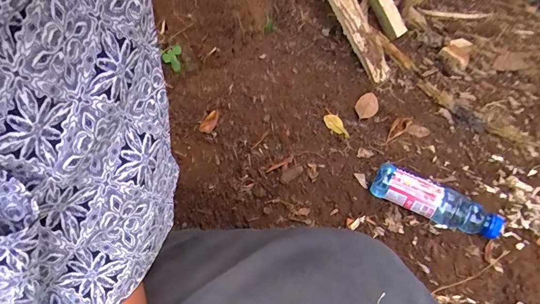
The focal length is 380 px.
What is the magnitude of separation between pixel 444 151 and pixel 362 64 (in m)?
0.347

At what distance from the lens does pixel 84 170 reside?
18.2 centimetres

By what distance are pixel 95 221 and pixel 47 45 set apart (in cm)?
8.6

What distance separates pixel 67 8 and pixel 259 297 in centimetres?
22.6

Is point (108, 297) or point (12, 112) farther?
point (108, 297)

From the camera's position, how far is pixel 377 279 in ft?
0.967

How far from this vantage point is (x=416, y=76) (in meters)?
1.123

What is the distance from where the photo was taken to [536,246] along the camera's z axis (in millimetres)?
703

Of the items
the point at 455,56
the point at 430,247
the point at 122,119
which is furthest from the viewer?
the point at 455,56

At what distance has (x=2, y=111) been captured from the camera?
153 millimetres

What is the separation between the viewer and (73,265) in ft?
0.658

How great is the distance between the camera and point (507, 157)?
943 millimetres

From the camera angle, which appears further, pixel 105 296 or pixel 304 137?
pixel 304 137

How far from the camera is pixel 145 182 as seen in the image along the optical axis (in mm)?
207

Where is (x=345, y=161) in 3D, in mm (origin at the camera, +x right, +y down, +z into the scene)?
(159, 19, 793)

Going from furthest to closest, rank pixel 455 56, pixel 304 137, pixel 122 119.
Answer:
pixel 455 56, pixel 304 137, pixel 122 119

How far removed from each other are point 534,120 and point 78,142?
140.1 centimetres

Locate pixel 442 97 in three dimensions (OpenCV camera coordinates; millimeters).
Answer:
(496, -155, 1081)

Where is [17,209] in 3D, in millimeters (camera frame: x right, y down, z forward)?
(-108, 24, 160)

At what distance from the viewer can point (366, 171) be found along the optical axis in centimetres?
77.3

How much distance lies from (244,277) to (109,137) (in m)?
0.156

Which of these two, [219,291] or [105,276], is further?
[219,291]

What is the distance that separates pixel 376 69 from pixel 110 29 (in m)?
1.000
